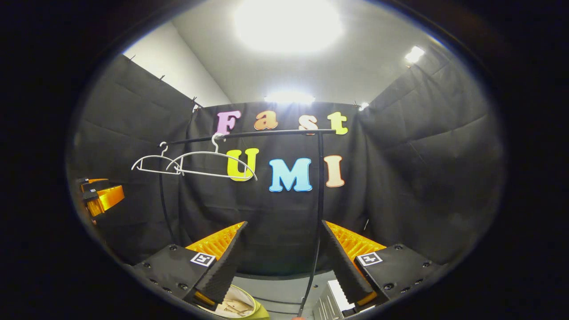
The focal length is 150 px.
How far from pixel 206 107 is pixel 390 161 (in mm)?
1876

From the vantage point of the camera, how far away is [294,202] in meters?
1.095

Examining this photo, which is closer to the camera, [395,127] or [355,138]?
[395,127]

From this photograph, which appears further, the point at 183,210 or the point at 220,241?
the point at 183,210

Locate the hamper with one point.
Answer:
(259,315)

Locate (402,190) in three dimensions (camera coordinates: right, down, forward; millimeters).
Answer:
(724, 190, 652)

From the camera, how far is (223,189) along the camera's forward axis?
108.9 cm

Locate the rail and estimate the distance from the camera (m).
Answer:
[259, 133], 0.497 m

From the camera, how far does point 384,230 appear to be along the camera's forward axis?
0.699m

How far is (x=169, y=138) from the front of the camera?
0.965 meters

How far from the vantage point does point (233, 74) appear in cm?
220.9

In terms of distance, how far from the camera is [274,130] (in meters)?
1.256

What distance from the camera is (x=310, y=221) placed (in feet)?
3.459

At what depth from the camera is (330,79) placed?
2298mm

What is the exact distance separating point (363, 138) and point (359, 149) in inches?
5.40

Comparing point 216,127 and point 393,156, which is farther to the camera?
point 216,127

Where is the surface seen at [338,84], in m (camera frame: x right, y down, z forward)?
(1.117, -1.877, 2.394)

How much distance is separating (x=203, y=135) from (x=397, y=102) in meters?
1.686

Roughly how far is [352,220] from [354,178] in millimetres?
408
